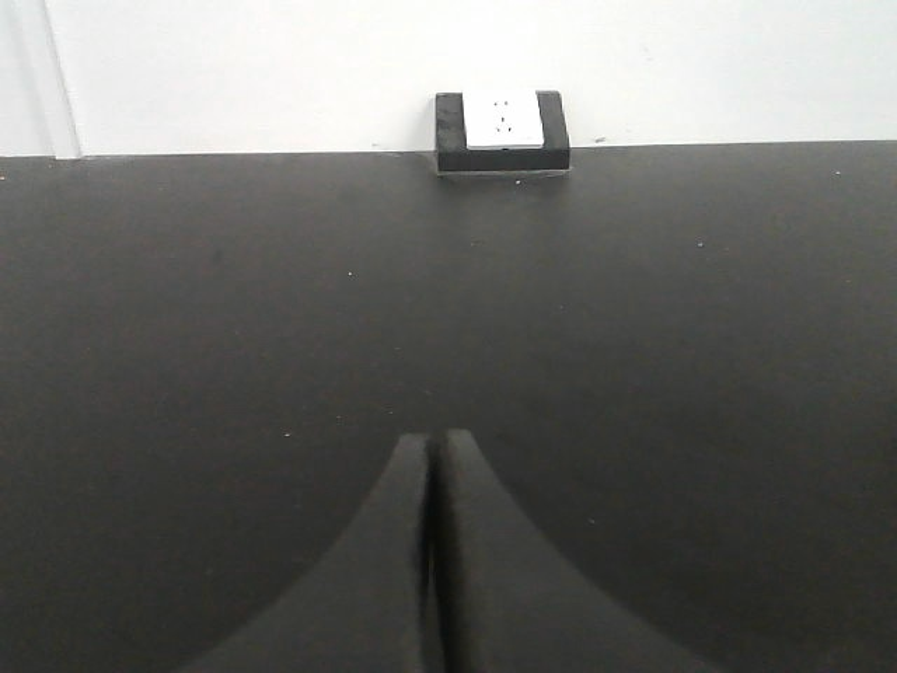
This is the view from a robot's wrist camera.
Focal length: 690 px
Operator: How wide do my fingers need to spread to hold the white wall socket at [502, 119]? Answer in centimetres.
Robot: 8.6
